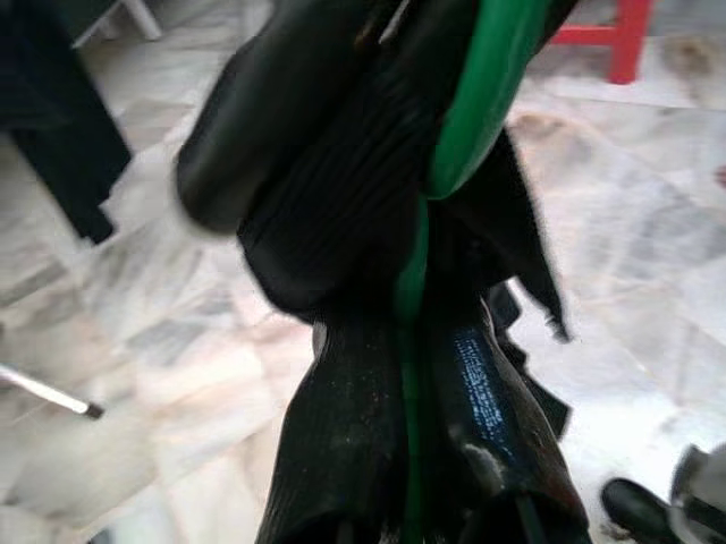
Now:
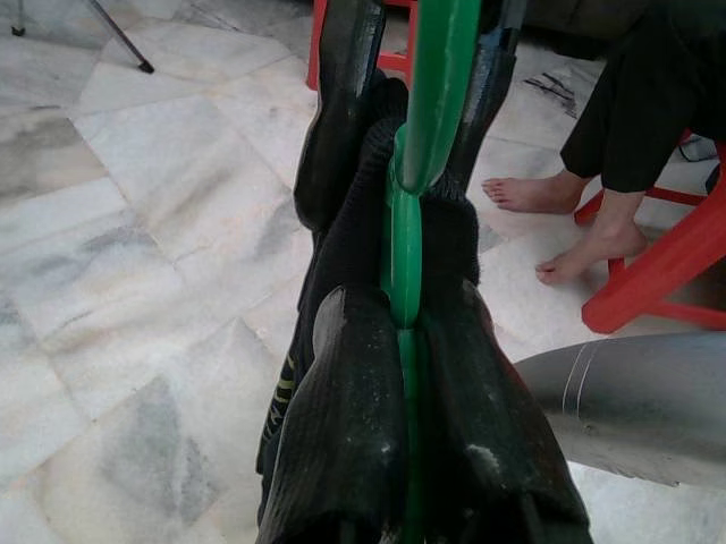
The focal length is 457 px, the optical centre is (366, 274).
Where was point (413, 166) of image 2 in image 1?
on the gripper
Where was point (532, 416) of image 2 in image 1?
on the gripper
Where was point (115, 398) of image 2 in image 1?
hidden
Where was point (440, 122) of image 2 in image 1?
on the gripper
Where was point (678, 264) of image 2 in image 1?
out of view
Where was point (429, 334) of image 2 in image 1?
on the gripper
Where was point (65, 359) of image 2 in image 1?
[265, 348]
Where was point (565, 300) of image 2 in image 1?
out of view
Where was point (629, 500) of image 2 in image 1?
out of view
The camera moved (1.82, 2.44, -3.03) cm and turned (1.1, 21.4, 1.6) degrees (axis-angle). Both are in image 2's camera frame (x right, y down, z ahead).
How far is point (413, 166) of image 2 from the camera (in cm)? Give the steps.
Match in image 1: it moves with the camera, so can't triangulate
Depth by eye ≈ 7.0 cm
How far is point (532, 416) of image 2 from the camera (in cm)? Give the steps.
Match in image 1: it moves with the camera, so can't triangulate
Depth by eye ≈ 6.1 cm
